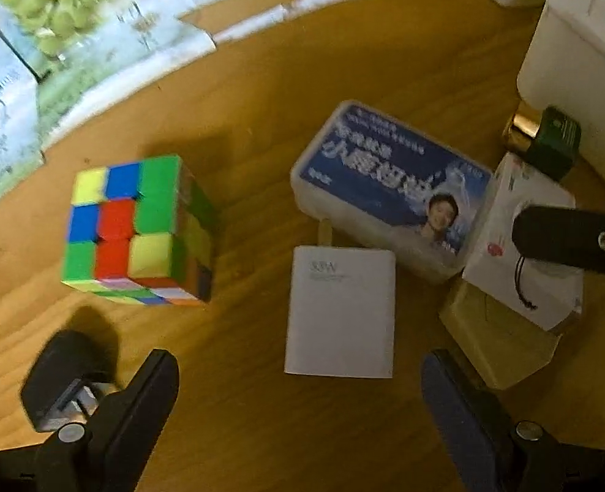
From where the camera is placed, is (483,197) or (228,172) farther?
(228,172)

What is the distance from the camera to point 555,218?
0.104 m

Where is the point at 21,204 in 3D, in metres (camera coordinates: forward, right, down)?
(0.215, -0.202, -0.031)

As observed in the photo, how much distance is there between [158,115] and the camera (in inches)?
8.96

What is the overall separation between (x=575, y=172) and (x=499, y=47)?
0.115 meters

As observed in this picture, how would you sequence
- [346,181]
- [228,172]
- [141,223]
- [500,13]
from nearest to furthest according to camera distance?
1. [141,223]
2. [346,181]
3. [228,172]
4. [500,13]

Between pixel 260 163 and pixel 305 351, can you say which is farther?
pixel 260 163

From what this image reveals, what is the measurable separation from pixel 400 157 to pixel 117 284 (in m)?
0.137

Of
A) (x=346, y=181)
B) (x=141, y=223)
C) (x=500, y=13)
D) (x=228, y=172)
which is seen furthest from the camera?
(x=500, y=13)

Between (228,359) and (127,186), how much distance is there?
0.095 meters

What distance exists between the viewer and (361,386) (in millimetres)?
169

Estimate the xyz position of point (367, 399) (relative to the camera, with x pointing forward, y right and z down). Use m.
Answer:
(0.167, 0.031, 0.072)

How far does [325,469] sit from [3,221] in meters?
0.268

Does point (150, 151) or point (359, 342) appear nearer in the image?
point (359, 342)

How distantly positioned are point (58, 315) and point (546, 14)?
0.331 metres

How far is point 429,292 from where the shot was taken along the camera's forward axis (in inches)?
7.13

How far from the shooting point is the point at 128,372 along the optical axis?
0.578ft

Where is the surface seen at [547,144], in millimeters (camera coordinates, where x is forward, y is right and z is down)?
(164, 130, -54)

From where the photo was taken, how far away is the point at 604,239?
8.7 cm

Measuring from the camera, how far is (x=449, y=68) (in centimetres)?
22.7

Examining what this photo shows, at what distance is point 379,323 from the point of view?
15.3cm

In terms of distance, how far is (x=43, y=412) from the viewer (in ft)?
0.483

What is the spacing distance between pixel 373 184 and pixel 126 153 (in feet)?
0.521
